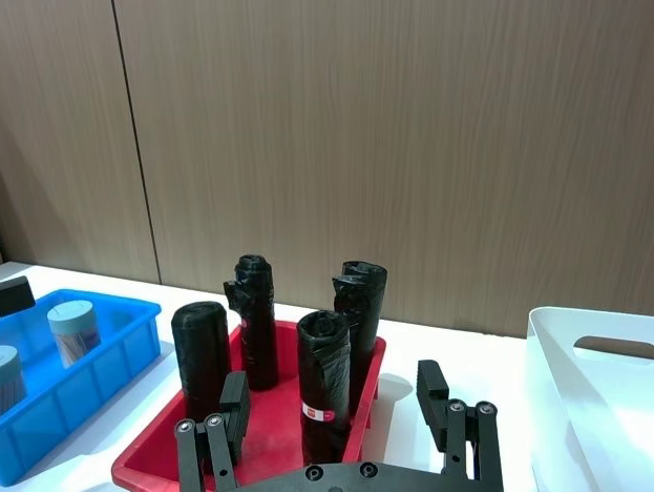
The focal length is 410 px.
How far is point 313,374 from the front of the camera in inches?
12.24

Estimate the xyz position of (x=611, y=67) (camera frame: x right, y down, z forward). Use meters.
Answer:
(0.310, -0.194, 0.449)

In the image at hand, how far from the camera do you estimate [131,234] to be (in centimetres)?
73.5

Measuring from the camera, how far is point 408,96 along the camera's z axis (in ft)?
1.718

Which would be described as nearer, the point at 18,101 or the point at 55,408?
the point at 55,408

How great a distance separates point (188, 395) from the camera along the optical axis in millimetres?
347

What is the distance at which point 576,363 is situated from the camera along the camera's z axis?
0.445m

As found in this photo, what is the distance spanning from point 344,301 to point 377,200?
0.212m

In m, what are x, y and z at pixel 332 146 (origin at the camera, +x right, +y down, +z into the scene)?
(0.007, -0.138, 0.576)

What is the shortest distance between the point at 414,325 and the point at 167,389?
1.160ft

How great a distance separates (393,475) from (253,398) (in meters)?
0.398

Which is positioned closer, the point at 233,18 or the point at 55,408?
the point at 55,408

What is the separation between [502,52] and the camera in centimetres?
47.6

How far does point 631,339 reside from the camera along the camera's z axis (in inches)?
16.56

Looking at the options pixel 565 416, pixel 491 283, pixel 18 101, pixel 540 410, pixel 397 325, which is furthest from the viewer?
pixel 18 101

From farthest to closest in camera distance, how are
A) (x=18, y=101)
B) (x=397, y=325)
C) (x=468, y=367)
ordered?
(x=18, y=101) > (x=397, y=325) > (x=468, y=367)

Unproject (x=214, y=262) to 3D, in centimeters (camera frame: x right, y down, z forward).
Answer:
(-19.1, 2.8, 70.3)

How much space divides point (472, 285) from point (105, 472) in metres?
0.486

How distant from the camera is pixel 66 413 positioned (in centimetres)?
41.3

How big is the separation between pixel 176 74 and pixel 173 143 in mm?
103

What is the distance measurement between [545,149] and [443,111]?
13.0 centimetres

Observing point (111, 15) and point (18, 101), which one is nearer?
point (111, 15)

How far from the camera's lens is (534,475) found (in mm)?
376
